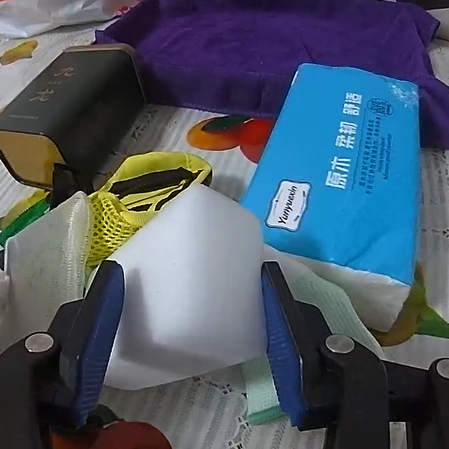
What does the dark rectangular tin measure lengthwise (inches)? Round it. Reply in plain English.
Roughly 6 inches at its longest.
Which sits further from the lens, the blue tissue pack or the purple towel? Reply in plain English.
The purple towel is the more distant one.
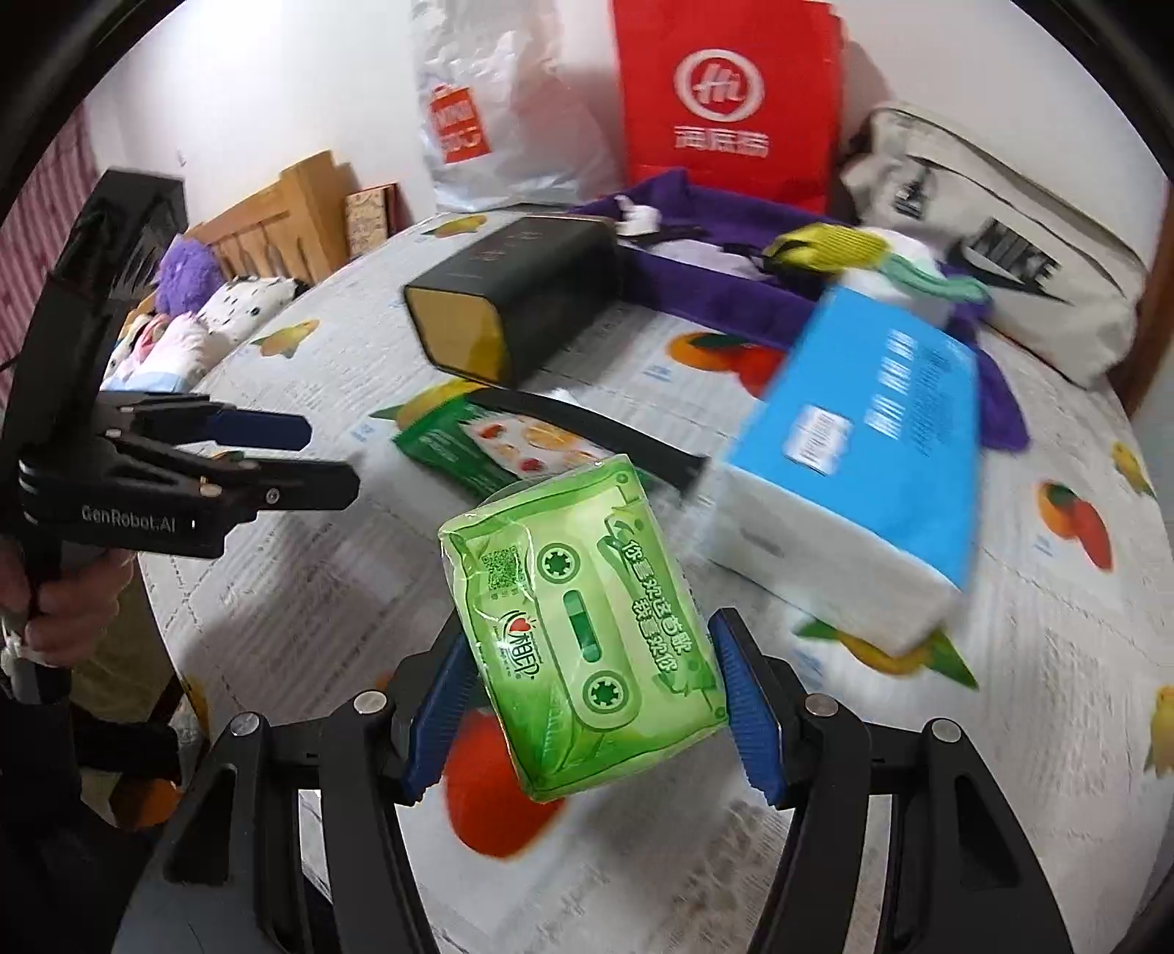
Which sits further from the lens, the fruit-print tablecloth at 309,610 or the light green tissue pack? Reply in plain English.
The fruit-print tablecloth is the more distant one.
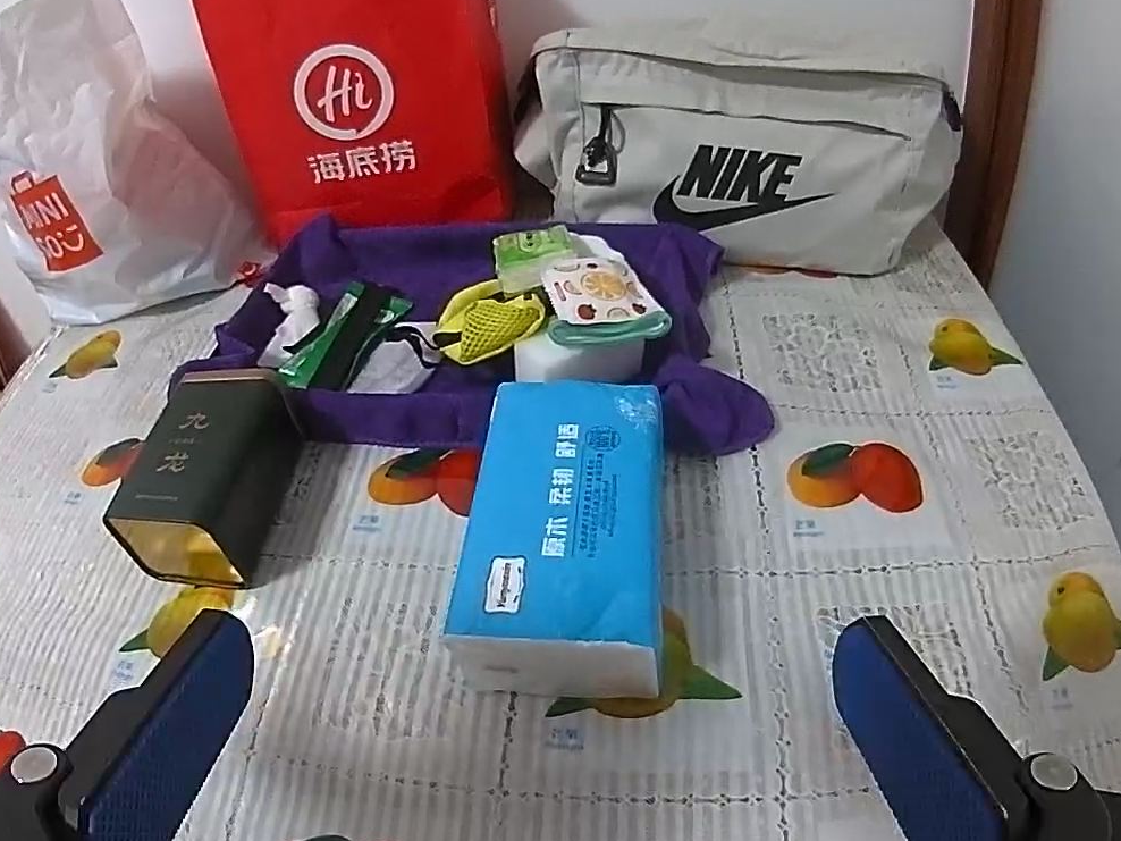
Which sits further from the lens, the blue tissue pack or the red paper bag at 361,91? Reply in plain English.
The red paper bag is the more distant one.
